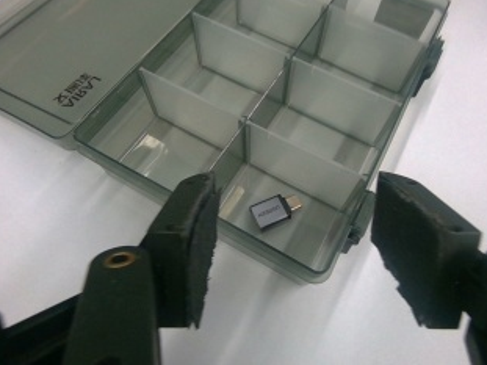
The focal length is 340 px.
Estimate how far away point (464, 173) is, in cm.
20.9
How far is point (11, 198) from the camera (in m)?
0.18
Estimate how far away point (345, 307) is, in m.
0.17
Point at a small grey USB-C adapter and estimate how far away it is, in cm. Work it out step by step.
Location: (271, 212)
Opposite edges: (255, 218), (298, 199)
Size in pixels = √((298 - 255)² + (218 - 199)²) = 47 px
True size ≈ 2.7 cm
Distance from the camera = focal length × true size / size in pixels = 340 × 2.7 / 47 = 19.5 cm
